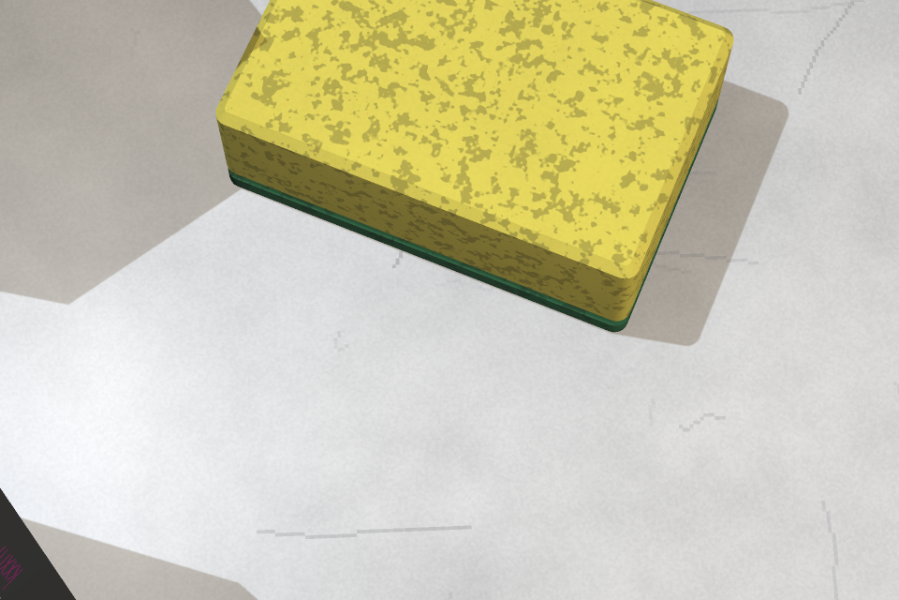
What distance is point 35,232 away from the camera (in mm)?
498

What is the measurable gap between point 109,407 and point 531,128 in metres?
0.106

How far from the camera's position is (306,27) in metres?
0.475

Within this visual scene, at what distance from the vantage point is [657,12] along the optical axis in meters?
0.476

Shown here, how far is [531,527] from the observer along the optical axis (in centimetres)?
47.5

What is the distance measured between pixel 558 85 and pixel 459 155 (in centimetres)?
2.5

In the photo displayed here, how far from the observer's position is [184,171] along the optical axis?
0.502 metres

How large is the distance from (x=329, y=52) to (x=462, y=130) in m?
0.032

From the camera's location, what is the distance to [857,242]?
0.497 metres

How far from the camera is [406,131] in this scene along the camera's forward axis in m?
0.467

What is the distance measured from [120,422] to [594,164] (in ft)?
0.368

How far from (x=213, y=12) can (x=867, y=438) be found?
171 mm

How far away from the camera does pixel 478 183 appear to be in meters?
0.463

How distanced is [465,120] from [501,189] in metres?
0.017

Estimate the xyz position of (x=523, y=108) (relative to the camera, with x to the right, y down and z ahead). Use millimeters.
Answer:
(15, -39, 469)

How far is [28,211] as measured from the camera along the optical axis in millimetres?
499

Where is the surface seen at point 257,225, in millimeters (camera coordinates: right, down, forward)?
(-41, -16, 498)

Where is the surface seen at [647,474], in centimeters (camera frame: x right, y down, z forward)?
(4.1, 3.6, 47.9)
